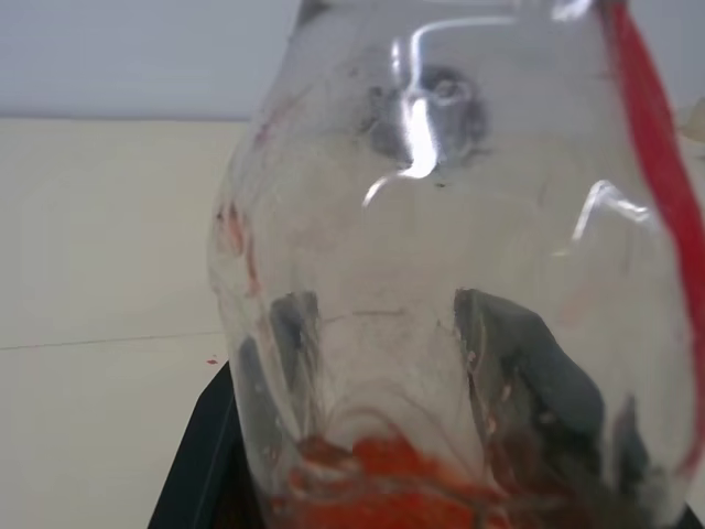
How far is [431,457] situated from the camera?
107mm

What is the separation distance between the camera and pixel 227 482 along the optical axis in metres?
0.062

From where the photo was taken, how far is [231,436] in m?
0.065

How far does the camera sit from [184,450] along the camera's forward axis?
0.061 meters

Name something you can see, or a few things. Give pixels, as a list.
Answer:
- bottle (442, 277)
